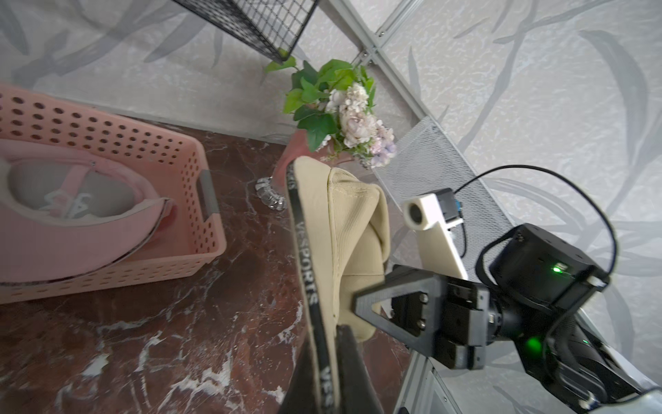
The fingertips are 297 millimetres off the table.
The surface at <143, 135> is 65 millimetres above the table.
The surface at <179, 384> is 0 millimetres above the table.
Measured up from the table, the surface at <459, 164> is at 365 millimetres.
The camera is 371 millimetres above the table.
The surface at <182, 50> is 131 millimetres above the table.
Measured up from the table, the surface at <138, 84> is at 43 millimetres.
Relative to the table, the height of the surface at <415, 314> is 270 millimetres.
